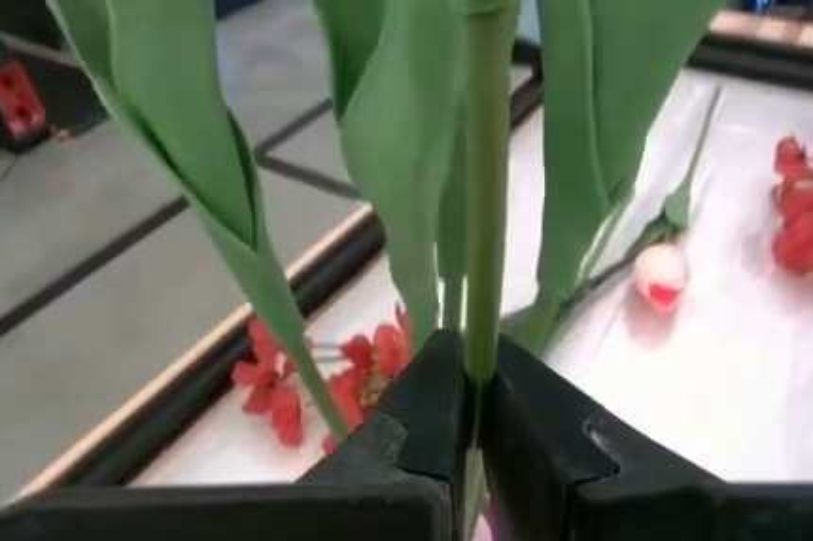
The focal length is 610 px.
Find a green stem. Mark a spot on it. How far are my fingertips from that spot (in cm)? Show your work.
Where the fingertips would meet: at (471, 362), depth: about 11.0 cm
Green stem: at (486, 25), depth: about 7.0 cm
Ahead = object depth - fingertip depth = 7.0 - 11.0 = -4.0 cm
Right of the fingertips: about -0.2 cm
Down from the fingertips: about -4.5 cm
Total distance = sqrt(ahead^2 + right^2 + down^2) = sqrt((-4.0)^2 + (-0.2)^2 + (-4.5)^2) = 6.0 cm
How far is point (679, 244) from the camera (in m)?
0.417
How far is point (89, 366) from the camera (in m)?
1.390
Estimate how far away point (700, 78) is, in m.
0.598
